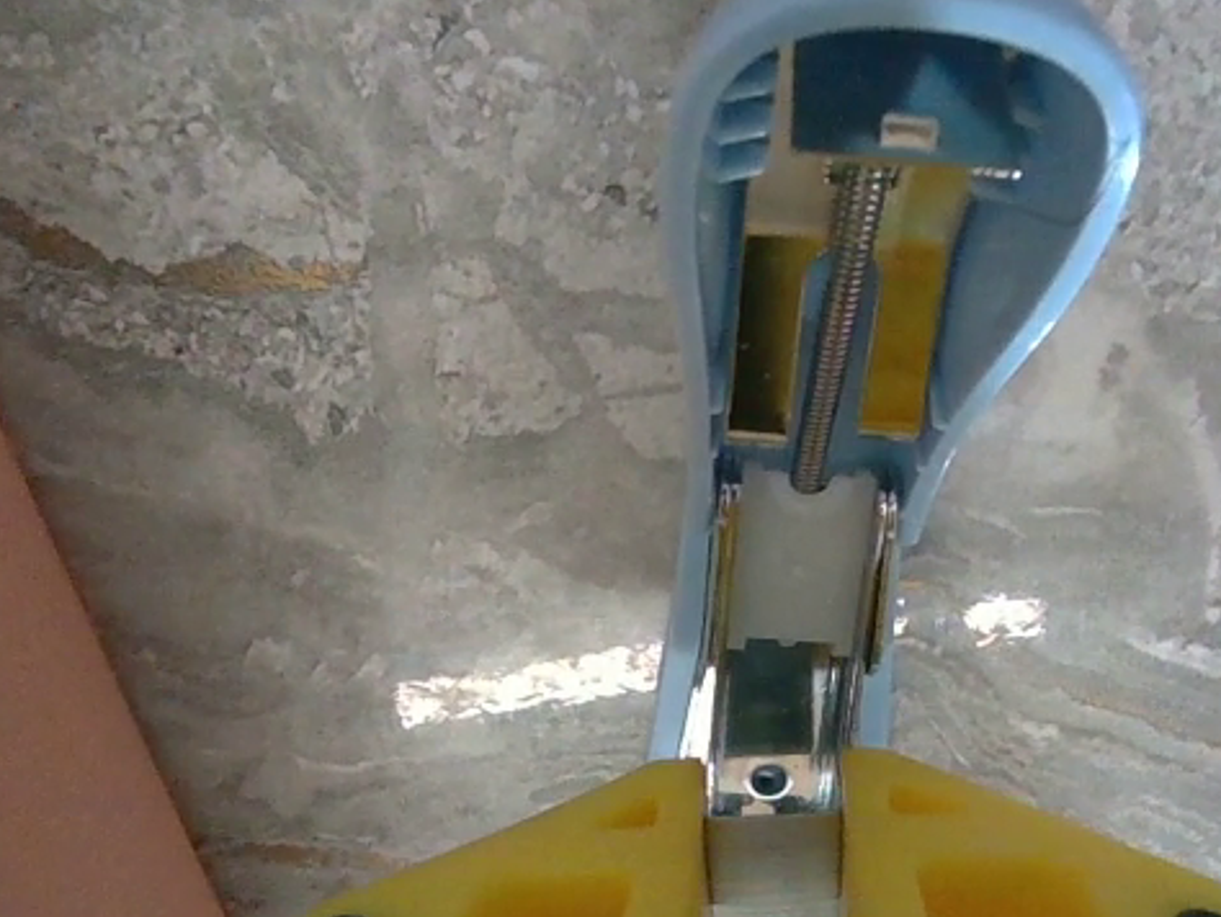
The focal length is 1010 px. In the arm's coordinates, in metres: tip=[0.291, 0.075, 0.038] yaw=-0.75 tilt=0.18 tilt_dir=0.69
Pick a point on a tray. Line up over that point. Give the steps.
Tray: at (39, 786)
Going straight down, the gripper lands at: (774, 807)
Gap right in the image ≈ -0.071 m
Gap up in the image ≈ 0.000 m
Image right, in the arm's axes = (cos(yaw), sin(yaw)) = (cos(-0.75), sin(-0.75)) = (0.732, -0.682)
Image up, in the arm's axes = (-sin(yaw), cos(yaw)) = (0.682, 0.732)
Move = gap right · image right + gap up · image up = -0.071 · (0.732, -0.682) + 0.000 · (0.682, 0.732) = (-0.052, 0.048) m
Target = tip + move = (0.291, 0.075) + (-0.052, 0.048) = (0.239, 0.123) m
Length of the move = √((-0.052)² + 0.048²) = 0.071 m
Lined up already (within 0.02 m)? 0.071 ≥ 0.02, so no
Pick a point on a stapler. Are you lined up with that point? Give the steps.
Stapler: at (928, 63)
Going straight down, the gripper lands at: (774, 807)
Gap right in the image ≈ 0.011 m
Gap up in the image ≈ 0.065 m
Image right, in the arm's axes = (cos(yaw), sin(yaw)) = (cos(-0.75), sin(-0.75)) = (0.732, -0.682)
Image up, in the arm's axes = (-sin(yaw), cos(yaw)) = (0.682, 0.732)
Move = gap right · image right + gap up · image up = 0.011 · (0.732, -0.682) + 0.065 · (0.682, 0.732) = (0.052, 0.040) m
Target = tip + move = (0.291, 0.075) + (0.052, 0.040) = (0.343, 0.115) m
Length of the move = √(0.052² + 0.040²) = 0.066 m
Lined up (within 0.02 m)? 0.066 ≥ 0.02, so no
